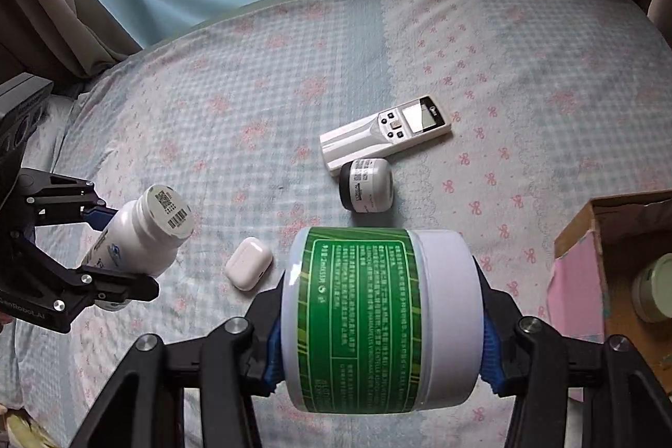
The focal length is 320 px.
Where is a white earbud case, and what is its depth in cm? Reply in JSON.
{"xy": [248, 262], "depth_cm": 31.6}
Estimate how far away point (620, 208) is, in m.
0.213
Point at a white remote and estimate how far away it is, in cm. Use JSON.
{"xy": [387, 133], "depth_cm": 36.7}
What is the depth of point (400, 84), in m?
0.420
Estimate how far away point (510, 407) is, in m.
0.225
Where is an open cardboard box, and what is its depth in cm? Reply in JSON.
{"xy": [583, 243], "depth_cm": 21.5}
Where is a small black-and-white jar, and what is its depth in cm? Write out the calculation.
Position in the image: (366, 186)
Edge pixels: (364, 159), (367, 213)
Apparent size = √((367 − 364)² + (213 − 159)²) = 54 px
Physical size ≈ 5.4 cm
Distance = focal length × physical size / apparent size = 320 × 5.4 / 54 = 32.0 cm
